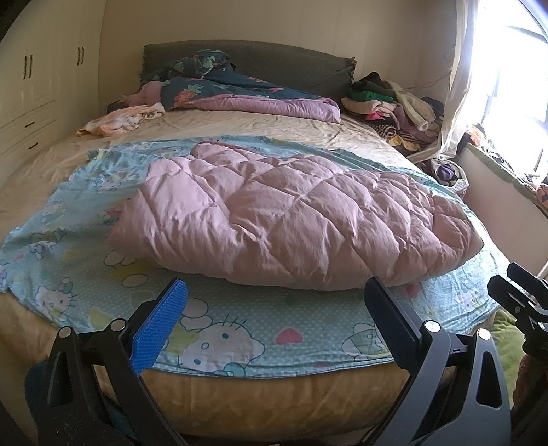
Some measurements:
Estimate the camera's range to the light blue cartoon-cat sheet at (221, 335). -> 20.7 centimeters
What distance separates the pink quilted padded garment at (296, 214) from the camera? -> 22.2 centimeters
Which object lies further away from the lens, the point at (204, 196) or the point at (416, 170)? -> The point at (416, 170)
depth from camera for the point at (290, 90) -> 133.3 centimeters
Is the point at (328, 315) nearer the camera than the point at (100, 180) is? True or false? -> True
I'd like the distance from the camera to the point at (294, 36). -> 164.1 centimeters
